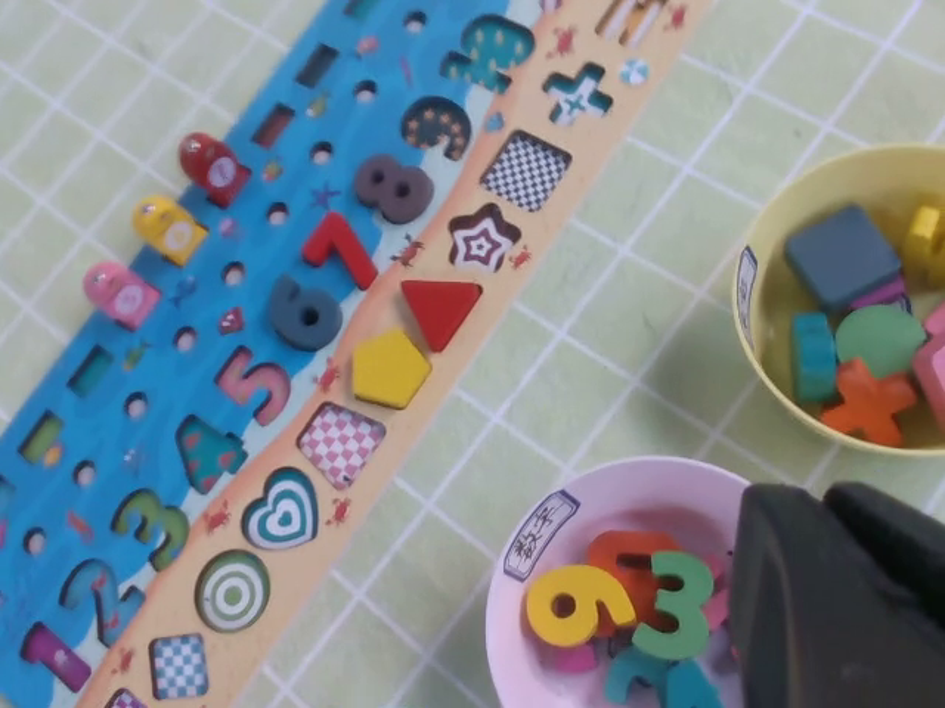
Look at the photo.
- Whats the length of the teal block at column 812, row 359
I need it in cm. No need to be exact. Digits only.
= 3
